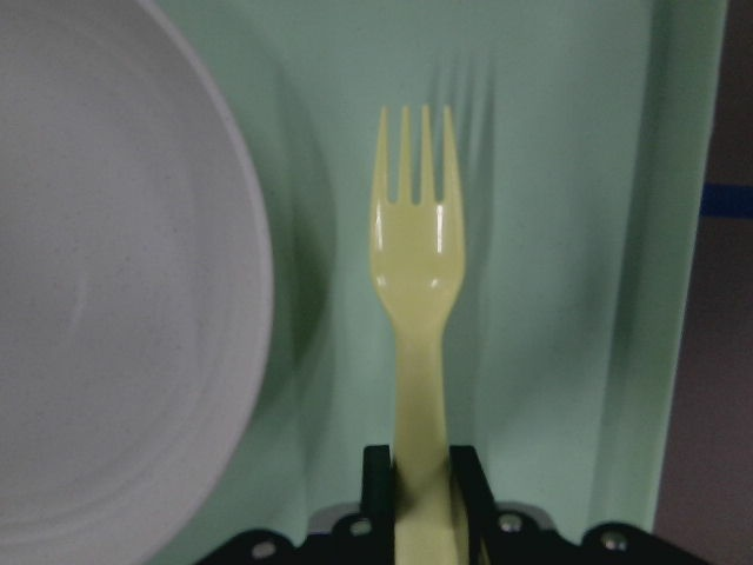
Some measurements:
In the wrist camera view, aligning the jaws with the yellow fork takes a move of 0 cm left and 7 cm up.
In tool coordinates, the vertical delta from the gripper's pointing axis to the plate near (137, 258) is 6 cm up.
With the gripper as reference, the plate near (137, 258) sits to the left.
